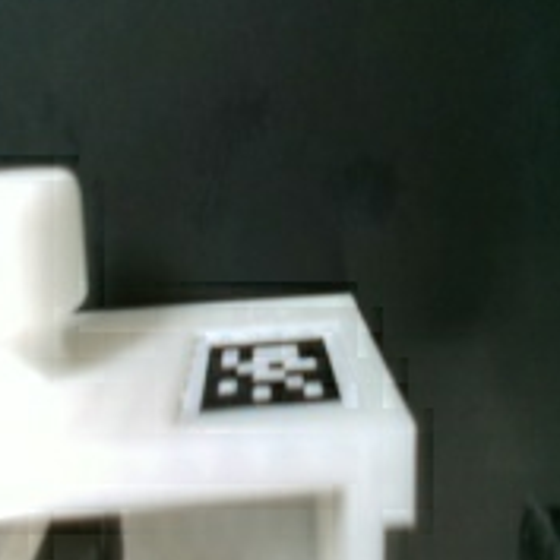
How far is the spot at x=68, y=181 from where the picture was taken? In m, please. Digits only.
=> 0.080
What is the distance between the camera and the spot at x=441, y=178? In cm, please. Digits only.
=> 10.5
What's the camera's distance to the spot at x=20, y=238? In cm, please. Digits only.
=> 7.3
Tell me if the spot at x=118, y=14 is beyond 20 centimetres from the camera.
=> No
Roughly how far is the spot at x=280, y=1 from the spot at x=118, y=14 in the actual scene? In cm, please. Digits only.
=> 3.1
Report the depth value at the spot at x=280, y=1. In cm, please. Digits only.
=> 9.8
